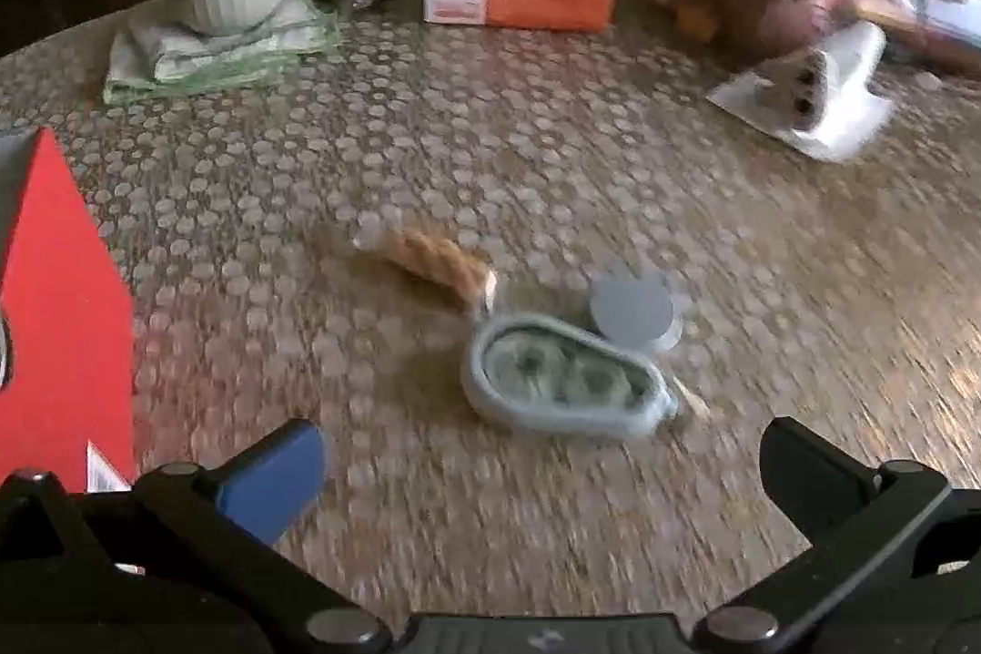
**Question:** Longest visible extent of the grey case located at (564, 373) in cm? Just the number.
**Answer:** 8.6

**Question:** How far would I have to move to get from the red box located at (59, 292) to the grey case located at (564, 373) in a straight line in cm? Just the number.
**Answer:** 19.4

